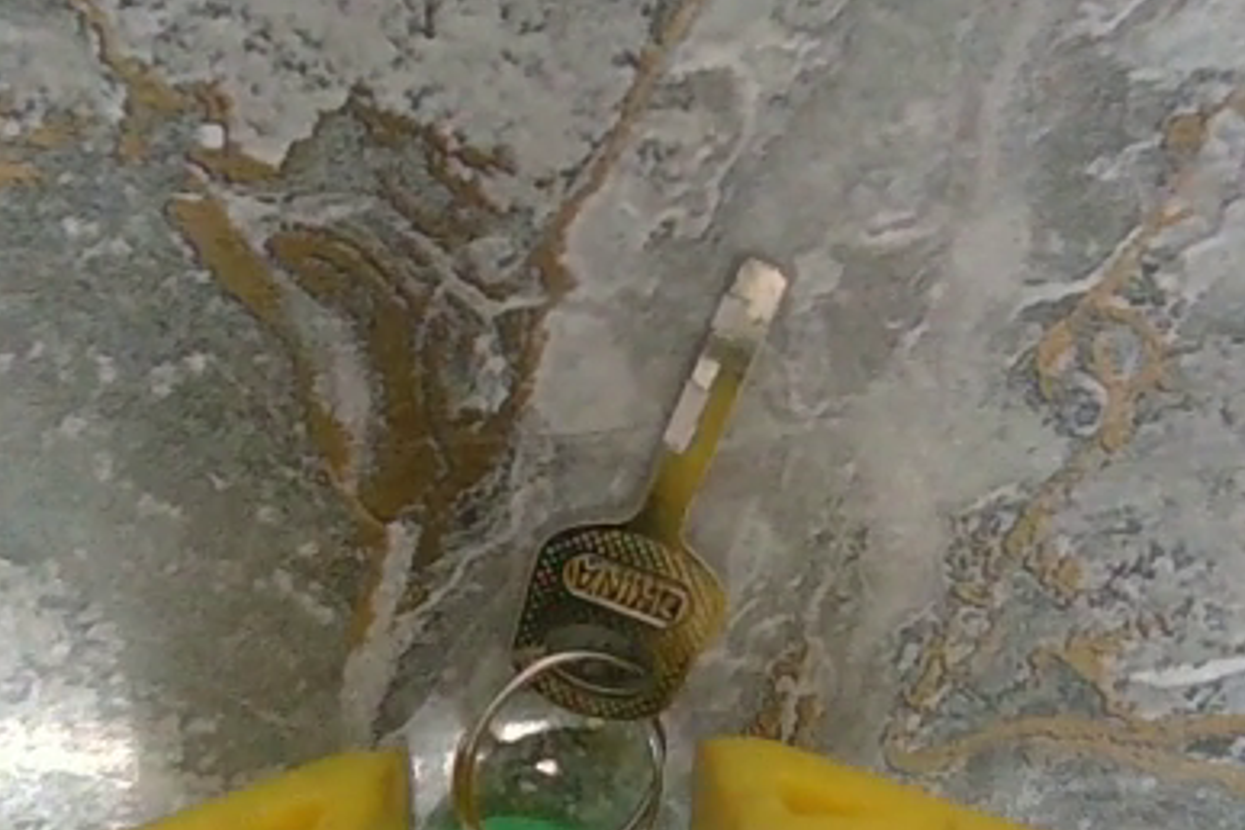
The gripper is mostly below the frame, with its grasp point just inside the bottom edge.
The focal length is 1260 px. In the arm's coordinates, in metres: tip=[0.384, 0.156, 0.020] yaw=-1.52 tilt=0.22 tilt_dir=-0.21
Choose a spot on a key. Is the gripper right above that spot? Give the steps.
Key: pixel (632, 593)
Where the gripper would land: (553, 786)
Gap right in the image ≈ 0.006 m
Gap up in the image ≈ 0.017 m
Image right, in the arm's axes = (cos(yaw), sin(yaw)) = (cos(-1.52), sin(-1.52)) = (0.051, -0.999)
Image up, in the arm's axes = (-sin(yaw), cos(yaw)) = (0.999, 0.051)
Move = gap right × image right + gap up × image up = 0.006 × (0.051, -0.999) + 0.017 × (0.999, 0.051) = (0.017, -0.005) m
Target = tip + move = (0.384, 0.156) + (0.017, -0.005) = (0.401, 0.151) m
Length of the move = √(0.017² + (-0.005)²) = 0.018 m
Lined up (within 0.02 m)? 0.018 < 0.02, so yes
